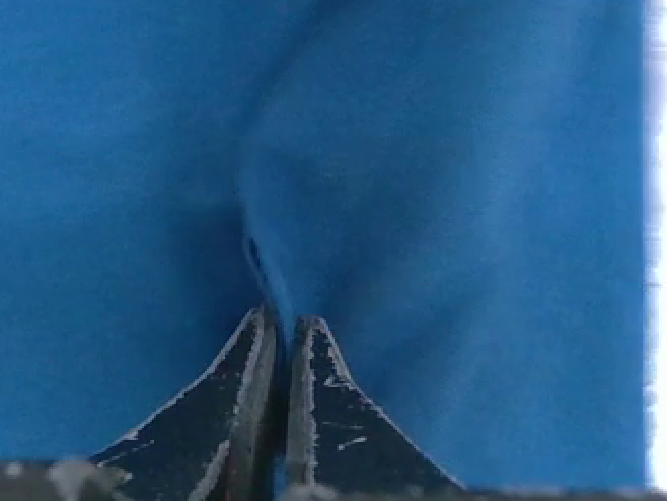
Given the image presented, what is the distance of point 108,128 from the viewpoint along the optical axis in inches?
6.10

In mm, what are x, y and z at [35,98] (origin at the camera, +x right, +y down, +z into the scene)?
(-57, -29, 149)

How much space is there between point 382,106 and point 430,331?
0.052 meters

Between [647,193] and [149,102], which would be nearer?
[149,102]

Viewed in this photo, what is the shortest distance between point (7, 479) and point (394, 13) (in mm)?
145

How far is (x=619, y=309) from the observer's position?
0.682ft

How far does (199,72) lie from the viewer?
0.521ft

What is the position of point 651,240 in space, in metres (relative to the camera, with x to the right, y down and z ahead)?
(0.083, -0.003, 0.208)

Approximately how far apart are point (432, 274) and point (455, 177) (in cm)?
2.2

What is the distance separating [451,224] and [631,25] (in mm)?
67

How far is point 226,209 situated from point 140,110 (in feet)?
0.087

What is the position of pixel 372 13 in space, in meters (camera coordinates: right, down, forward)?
(0.008, -0.049, 0.163)

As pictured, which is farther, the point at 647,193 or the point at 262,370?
the point at 647,193

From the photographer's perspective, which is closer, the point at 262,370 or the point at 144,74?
the point at 262,370

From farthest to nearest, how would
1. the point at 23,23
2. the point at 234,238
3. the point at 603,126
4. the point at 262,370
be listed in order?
the point at 603,126, the point at 234,238, the point at 23,23, the point at 262,370

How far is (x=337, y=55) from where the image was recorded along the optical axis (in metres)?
0.164

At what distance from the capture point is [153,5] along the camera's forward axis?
0.500ft

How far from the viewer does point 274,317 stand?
0.461 ft

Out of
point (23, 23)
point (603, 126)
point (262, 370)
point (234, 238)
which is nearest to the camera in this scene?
point (262, 370)

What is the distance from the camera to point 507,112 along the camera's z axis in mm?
174

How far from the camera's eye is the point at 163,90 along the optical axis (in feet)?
0.515

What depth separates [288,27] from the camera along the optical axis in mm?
161

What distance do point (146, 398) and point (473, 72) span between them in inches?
3.88
